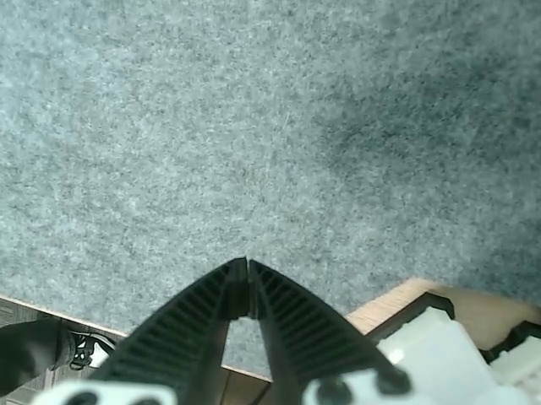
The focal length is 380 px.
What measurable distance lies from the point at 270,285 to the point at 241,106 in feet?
0.331

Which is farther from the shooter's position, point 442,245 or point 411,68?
point 442,245

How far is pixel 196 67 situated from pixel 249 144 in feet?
0.144

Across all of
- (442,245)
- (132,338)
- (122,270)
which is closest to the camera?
(132,338)

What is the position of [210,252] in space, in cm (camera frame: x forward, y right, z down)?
(21.0, -3.2, 2.7)

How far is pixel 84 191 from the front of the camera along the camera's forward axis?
20.7 cm

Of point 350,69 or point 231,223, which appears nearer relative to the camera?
point 350,69

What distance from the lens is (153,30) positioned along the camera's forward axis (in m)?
0.179

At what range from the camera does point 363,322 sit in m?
0.218

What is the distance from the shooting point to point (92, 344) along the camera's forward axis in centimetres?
108.4

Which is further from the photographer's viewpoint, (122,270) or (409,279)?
(122,270)

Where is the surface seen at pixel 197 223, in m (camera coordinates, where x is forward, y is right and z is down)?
(0.205, -0.038, 0.011)

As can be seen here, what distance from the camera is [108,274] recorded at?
0.724 ft

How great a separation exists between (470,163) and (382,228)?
2.00 inches

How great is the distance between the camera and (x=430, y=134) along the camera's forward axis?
0.179m

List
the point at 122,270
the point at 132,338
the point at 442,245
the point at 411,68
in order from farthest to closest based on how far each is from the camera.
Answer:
1. the point at 122,270
2. the point at 442,245
3. the point at 411,68
4. the point at 132,338

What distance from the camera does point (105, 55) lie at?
0.605 feet

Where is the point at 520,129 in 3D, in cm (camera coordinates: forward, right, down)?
(17.5, 11.5, -3.4)

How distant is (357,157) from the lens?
7.33 inches

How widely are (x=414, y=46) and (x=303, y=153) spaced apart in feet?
0.222

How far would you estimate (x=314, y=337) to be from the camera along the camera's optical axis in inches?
3.65

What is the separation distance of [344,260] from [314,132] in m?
0.069

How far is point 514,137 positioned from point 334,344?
0.475 feet
